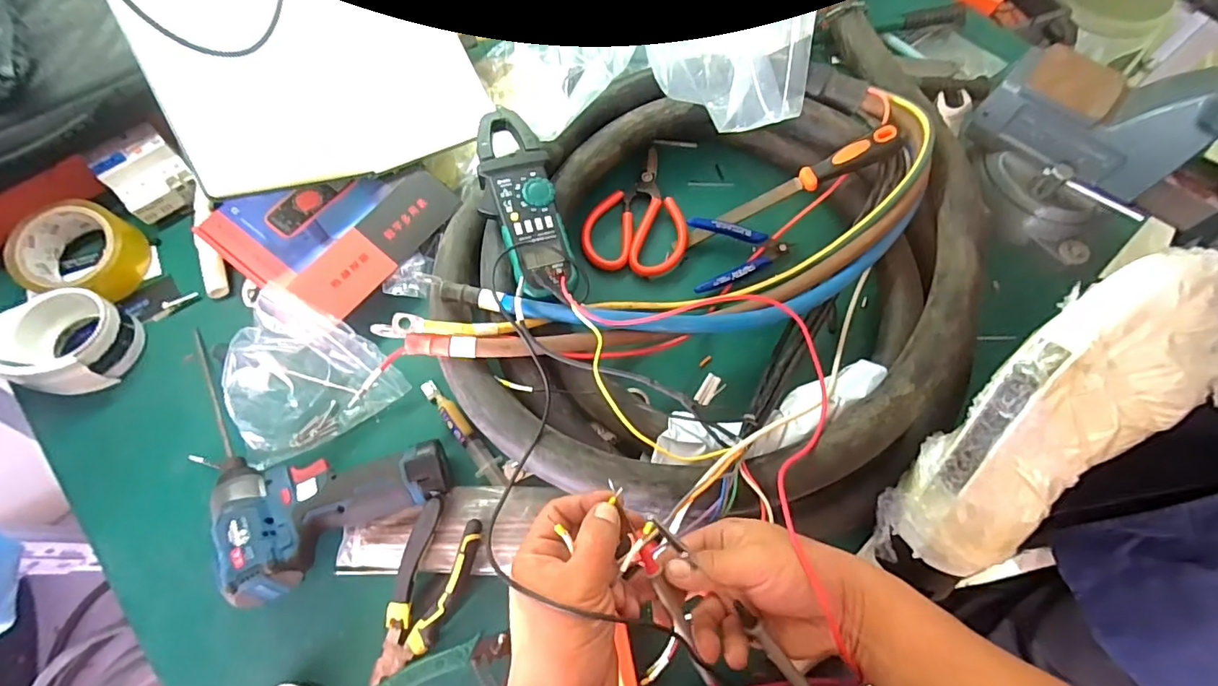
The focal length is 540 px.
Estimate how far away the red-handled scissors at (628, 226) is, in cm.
60.9
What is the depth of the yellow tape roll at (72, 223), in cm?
55.5
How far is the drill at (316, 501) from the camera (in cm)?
47.2
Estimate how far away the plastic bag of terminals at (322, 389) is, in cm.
49.7
